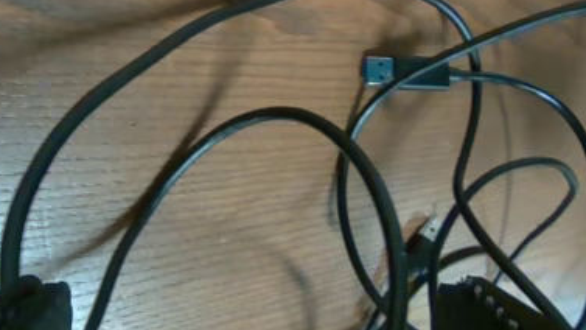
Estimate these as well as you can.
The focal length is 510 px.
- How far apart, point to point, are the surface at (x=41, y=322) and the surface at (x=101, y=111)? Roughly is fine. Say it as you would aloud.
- three inches
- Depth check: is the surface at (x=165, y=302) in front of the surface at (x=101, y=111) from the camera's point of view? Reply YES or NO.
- NO
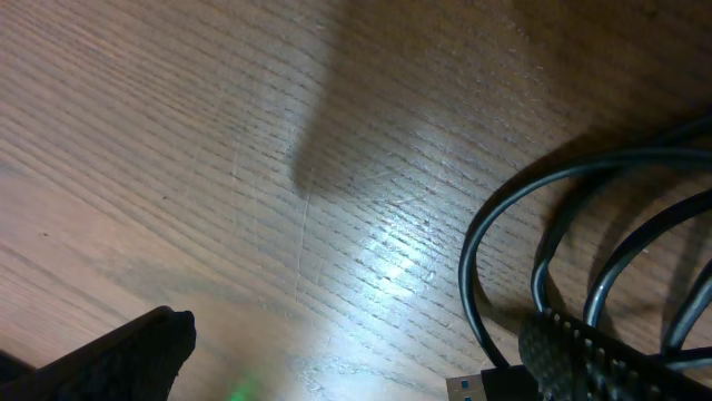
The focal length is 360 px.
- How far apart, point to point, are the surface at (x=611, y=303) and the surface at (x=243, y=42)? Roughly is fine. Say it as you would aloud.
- six inches
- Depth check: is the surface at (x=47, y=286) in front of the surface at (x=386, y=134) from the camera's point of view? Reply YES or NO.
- NO
